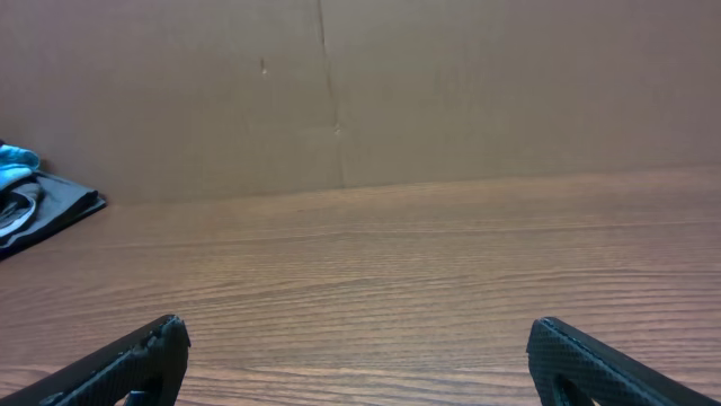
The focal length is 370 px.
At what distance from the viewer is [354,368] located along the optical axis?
30.5 centimetres

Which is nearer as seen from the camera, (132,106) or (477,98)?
(477,98)

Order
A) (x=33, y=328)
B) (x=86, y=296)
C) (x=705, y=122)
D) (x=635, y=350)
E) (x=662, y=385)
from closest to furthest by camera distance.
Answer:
(x=662, y=385)
(x=635, y=350)
(x=33, y=328)
(x=86, y=296)
(x=705, y=122)

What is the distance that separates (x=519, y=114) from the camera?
1.835 feet

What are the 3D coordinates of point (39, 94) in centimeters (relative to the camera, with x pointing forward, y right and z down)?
(62.2, -54.5, -18.4)

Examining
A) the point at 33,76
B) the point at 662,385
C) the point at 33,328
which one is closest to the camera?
the point at 662,385

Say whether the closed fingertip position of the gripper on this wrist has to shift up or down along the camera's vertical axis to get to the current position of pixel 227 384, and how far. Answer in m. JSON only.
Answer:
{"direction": "down", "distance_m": 0.119}

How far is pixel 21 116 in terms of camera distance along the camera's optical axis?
643 mm

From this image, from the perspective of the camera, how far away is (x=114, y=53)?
22.74 inches

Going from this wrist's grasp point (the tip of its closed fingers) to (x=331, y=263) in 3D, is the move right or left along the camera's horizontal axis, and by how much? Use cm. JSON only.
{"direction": "left", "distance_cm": 3.1}

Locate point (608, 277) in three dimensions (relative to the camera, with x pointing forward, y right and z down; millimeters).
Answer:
(363, 252, 77)

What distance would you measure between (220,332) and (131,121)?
45.6 centimetres

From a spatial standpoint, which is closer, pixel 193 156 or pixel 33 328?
pixel 33 328

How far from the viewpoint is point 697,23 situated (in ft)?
1.59

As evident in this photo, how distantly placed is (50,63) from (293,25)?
1.369ft

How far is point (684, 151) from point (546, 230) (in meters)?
0.31

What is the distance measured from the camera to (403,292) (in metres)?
0.38

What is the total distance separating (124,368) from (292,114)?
1.823ft

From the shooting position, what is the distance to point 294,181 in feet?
2.13

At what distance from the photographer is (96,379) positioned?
0.06m

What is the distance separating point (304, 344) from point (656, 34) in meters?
0.60

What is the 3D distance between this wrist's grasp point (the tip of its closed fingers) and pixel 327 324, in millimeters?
275

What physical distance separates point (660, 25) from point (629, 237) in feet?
1.00

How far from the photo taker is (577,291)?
1.151 feet

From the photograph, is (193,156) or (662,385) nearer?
(662,385)

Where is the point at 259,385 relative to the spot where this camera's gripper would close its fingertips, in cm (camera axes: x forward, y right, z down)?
(20.6, -8.1, 11.7)

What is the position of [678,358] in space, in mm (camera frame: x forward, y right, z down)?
(276, 245, 119)
